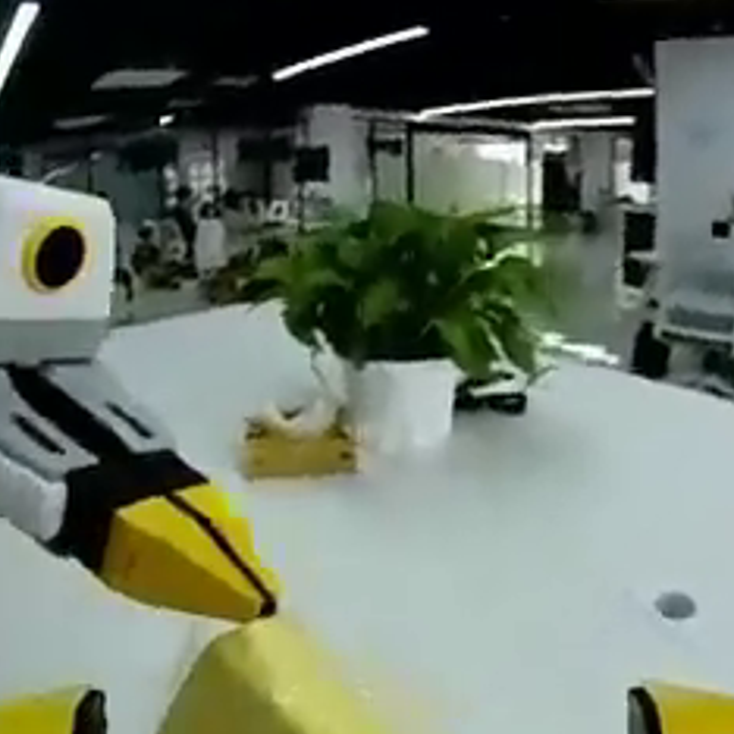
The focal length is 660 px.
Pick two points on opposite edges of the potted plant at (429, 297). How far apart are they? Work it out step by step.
Actual size ≈ 29.1 cm
Opposite edges: (341, 359), (526, 230)
Size in pixels = √((526 - 341)² + (359 - 230)²) = 226 px
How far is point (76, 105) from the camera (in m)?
5.260
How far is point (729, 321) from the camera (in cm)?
286.2
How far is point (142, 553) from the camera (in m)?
0.179
